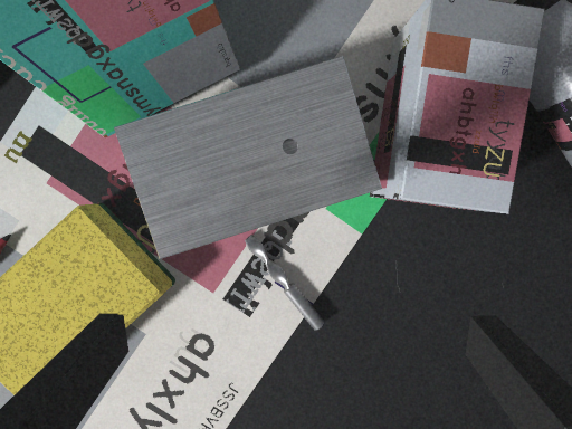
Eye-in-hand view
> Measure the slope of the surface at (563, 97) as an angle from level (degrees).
62
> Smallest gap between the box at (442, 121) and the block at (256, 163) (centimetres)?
0.7
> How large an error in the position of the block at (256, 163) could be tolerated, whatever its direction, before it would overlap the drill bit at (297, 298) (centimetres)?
0.7
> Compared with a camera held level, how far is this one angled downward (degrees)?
86
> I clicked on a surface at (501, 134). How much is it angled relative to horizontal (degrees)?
0
